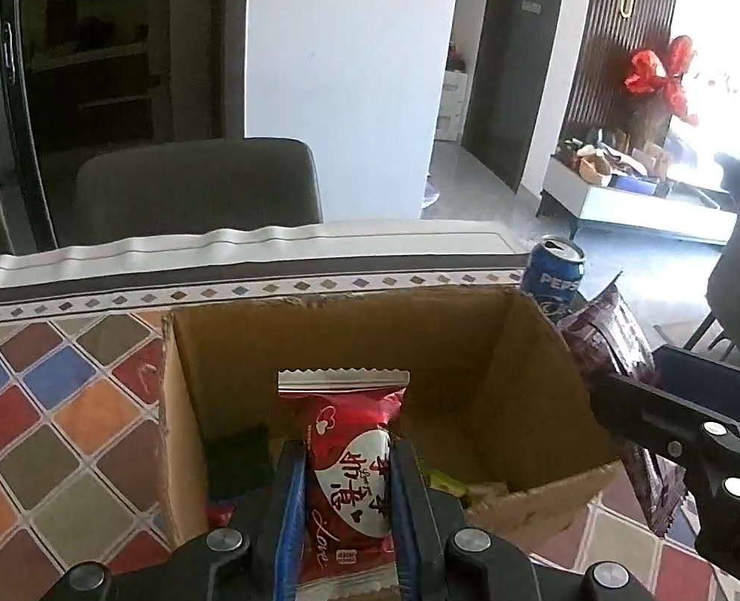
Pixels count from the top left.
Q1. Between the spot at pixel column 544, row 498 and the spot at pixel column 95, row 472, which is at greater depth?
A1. spot at pixel column 95, row 472

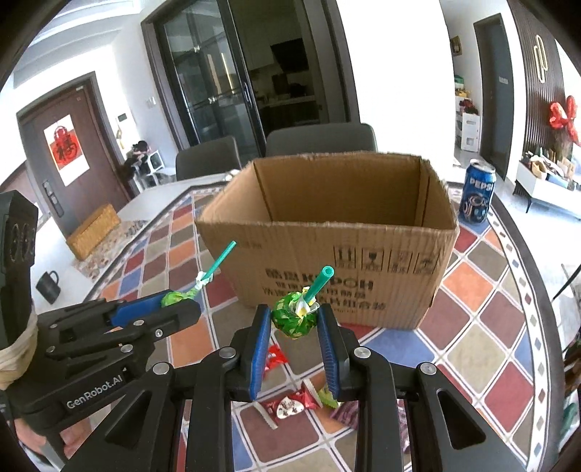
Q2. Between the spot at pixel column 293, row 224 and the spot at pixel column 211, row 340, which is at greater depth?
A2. spot at pixel column 211, row 340

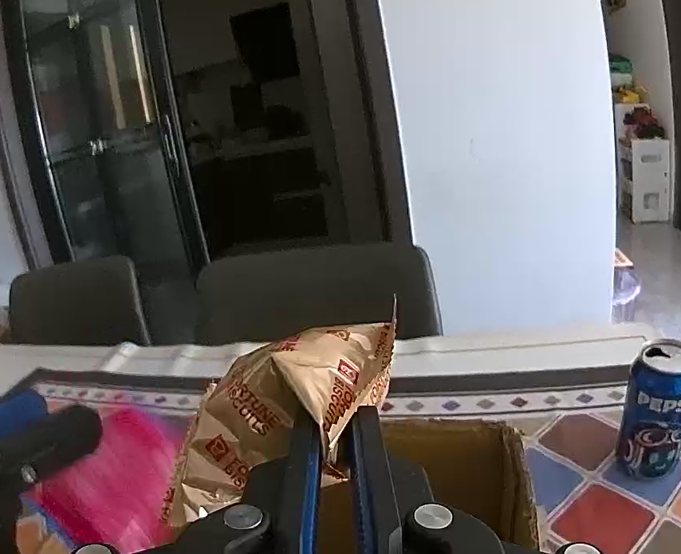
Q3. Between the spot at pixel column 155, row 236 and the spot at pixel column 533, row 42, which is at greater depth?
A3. spot at pixel column 155, row 236

